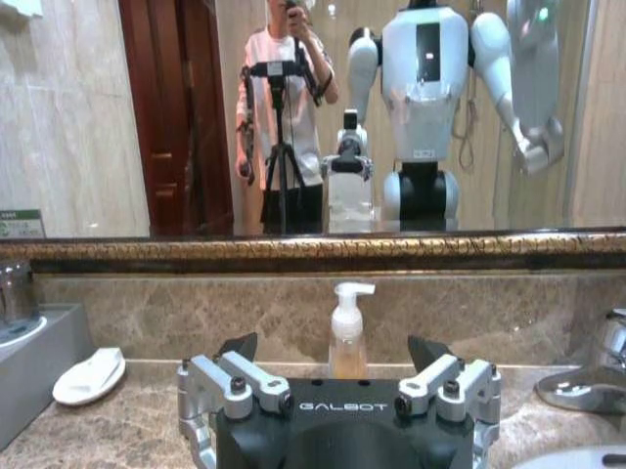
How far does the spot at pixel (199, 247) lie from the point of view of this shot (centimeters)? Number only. 42.2
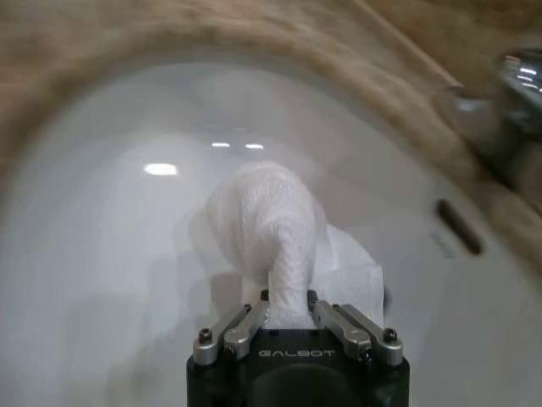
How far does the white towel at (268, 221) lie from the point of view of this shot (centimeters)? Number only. 19.1
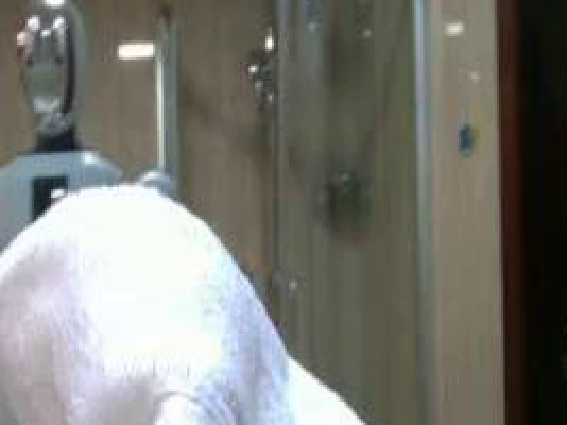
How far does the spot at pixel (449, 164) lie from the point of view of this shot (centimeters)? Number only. 224.5
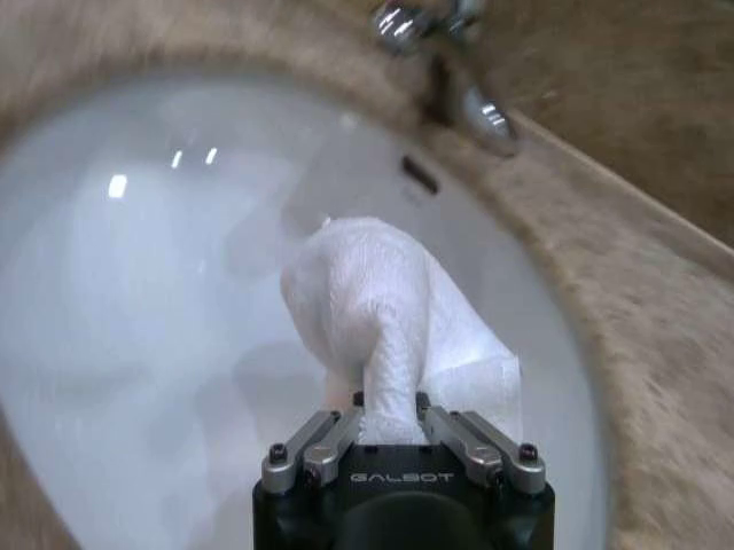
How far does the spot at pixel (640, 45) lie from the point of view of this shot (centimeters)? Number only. 31.9
